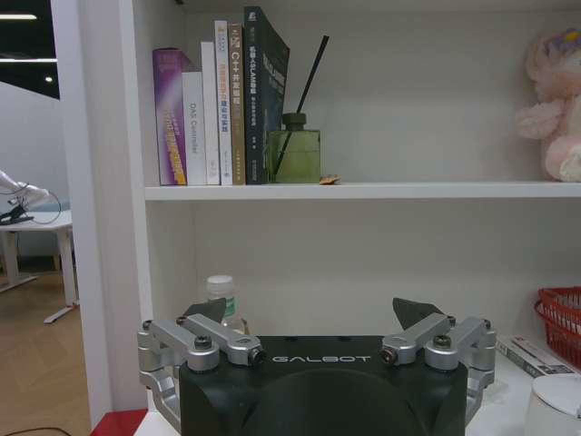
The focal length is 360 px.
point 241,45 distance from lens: 51.8 centimetres
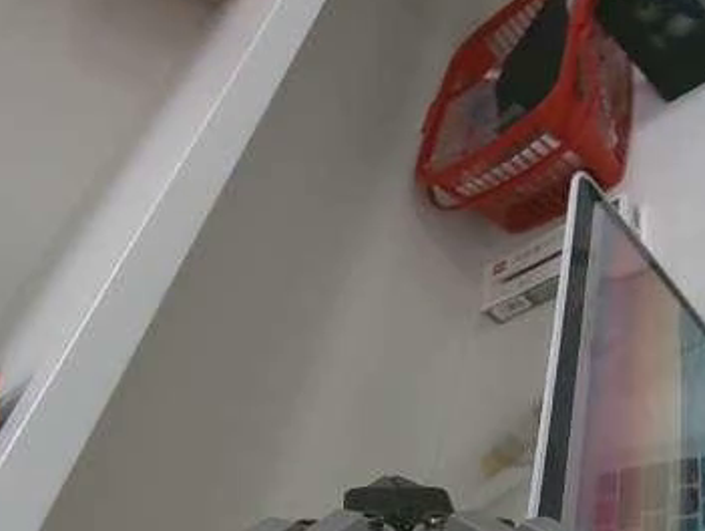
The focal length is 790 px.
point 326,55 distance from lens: 75.2 centimetres
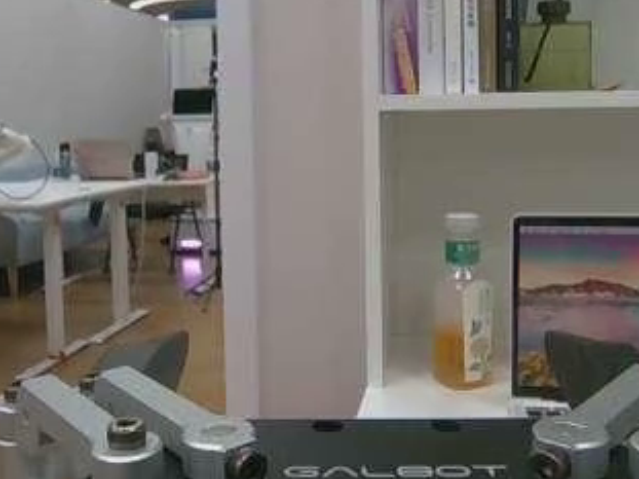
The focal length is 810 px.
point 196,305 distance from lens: 471.3 centimetres
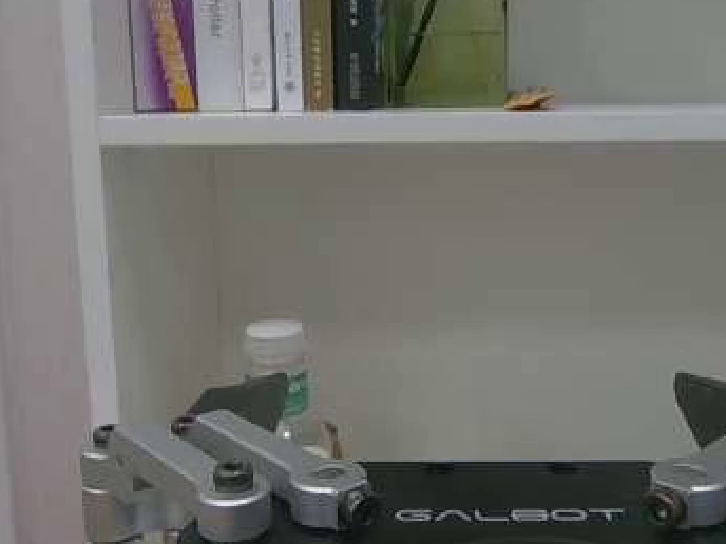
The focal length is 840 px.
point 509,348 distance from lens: 76.1 centimetres
